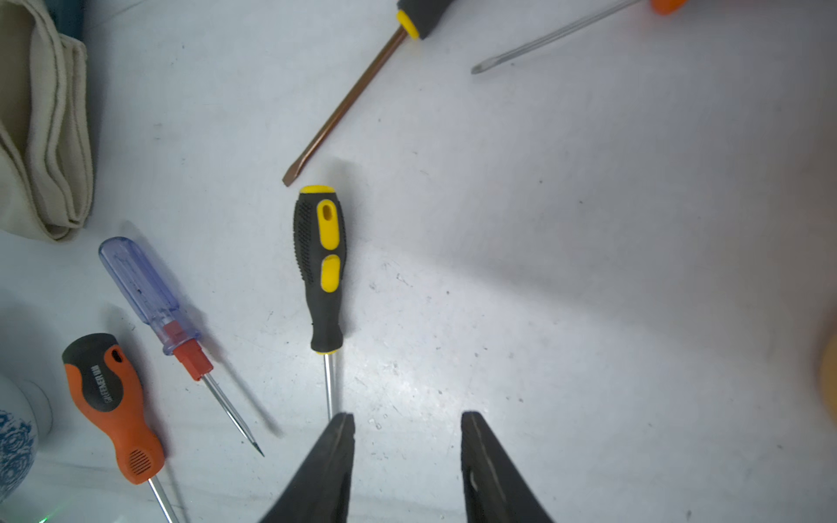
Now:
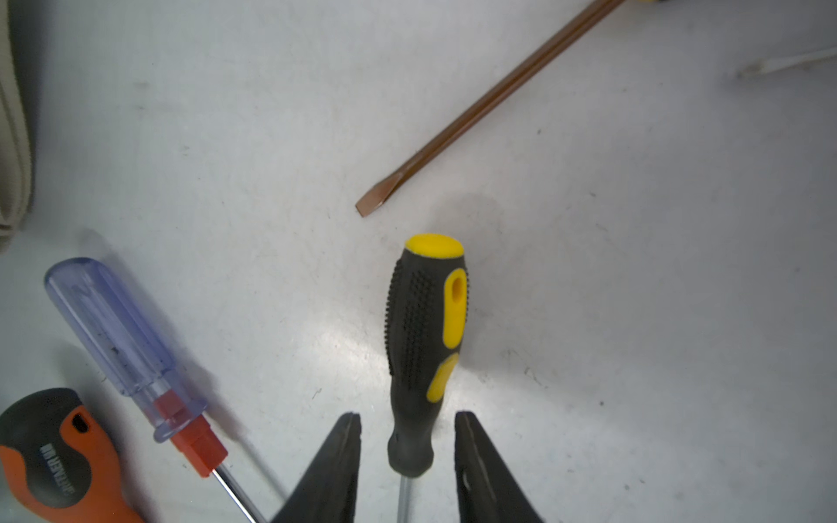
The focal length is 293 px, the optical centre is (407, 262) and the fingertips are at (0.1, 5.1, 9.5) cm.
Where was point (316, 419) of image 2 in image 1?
[271, 335]
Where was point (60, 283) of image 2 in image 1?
[108, 253]
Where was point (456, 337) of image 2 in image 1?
[333, 243]
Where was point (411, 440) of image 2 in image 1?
[321, 325]
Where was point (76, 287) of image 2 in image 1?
[118, 256]
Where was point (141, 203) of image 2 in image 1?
[158, 198]
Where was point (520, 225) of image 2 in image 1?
[378, 178]
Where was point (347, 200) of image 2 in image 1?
[277, 178]
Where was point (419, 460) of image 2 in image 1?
[328, 337]
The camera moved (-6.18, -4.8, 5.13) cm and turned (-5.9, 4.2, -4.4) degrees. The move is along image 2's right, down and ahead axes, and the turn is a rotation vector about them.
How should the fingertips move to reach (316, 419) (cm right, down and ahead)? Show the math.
Match in image 1: (271, 335)
Lens distortion: small
Without the rotation = (271, 335) rotated by (5.9, -4.2, 4.4) degrees = (243, 294)
Disparity in y = 294 − 419 = -125 px
Pixels from centre = 294 − 262 = 32 px
Depth = (focal length × move down − pixels from centre × move ahead) / disparity = (293 × (-4.8) − 32 × 5.13) / (-125) = (-1406.4 − 164.16) / (-125) = -1570.56 / (-125) = 12.6 cm
Right of the camera ≈ -3.9 cm
Down from the camera ≈ 6.3 cm
Offset = (right, down, depth) − fingertips = (-3.9, 6.3, 12.6) − (0.1, 5.1, 9.5) = (-4.0, 1.2, 3.1) cm
Between the fingers? no
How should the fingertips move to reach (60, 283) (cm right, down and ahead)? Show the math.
Match in image 1: (108, 253)
Lens distortion: small
Without the rotation = (108, 253) rotated by (5.9, -4.2, 4.4) degrees = (59, 194)
Disparity in y = 194 − 283 = -89 px
Pixels from centre = 194 − 262 = -68 px
Depth = (focal length × move down − pixels from centre × move ahead) / disparity = (293 × (-4.8) − (-68) × 5.13) / (-89) = (-1406.4 − (-348.84)) / (-89) = -1057.56 / (-89) = 11.9 cm
Right of the camera = (x − centre x) × depth / focal length = (60 − 407) × 11.9 / 293 = -14.1 cm
Down from the camera = (y − centre y) × depth / focal length = (283 − 262) × 11.9 / 293 = 0.9 cm
Offset = (right, down, depth) − fingertips = (-14.1, 0.9, 11.9) − (0.1, 5.1, 9.5) = (-14.2, -4.2, 2.4) cm
Between the fingers? no
